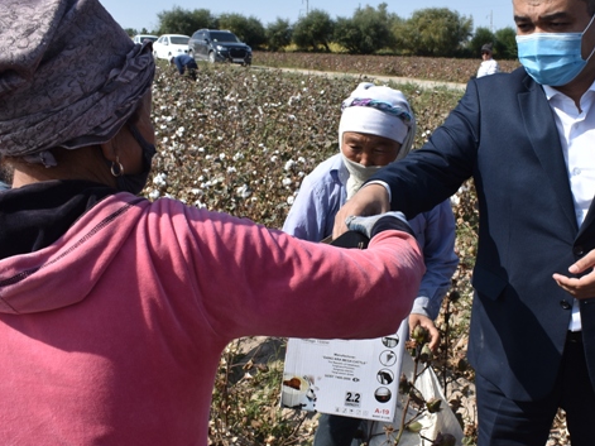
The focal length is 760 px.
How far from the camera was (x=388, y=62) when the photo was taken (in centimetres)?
3023

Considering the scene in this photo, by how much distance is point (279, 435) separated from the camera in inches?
135

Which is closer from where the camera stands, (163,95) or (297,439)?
(297,439)

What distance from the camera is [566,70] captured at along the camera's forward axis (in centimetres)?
204

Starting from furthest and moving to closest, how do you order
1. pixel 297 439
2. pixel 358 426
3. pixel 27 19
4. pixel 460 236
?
pixel 460 236 > pixel 297 439 > pixel 358 426 > pixel 27 19

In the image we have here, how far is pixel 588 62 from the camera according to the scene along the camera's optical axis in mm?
2039

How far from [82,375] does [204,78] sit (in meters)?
13.7

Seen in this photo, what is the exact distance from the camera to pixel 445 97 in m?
14.2

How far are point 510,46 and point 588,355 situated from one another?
39702mm

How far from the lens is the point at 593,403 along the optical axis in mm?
2085

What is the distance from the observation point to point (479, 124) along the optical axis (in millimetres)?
2140

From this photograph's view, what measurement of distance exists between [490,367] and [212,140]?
230 inches

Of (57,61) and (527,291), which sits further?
(527,291)

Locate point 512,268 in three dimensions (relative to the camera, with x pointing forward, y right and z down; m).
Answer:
(2.08, 0.60, 0.13)

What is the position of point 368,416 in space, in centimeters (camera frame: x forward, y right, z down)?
(216, 20, 55)

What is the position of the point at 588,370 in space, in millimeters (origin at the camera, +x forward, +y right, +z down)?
(2022, 795, 406)

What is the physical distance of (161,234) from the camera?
1106 millimetres

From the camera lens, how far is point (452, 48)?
50.4m

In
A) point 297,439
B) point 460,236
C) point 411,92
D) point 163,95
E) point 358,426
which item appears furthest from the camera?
point 411,92

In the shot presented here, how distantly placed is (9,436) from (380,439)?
191 cm

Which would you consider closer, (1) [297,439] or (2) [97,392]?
(2) [97,392]

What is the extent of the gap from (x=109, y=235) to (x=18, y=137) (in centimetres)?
20

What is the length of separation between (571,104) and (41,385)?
5.21ft
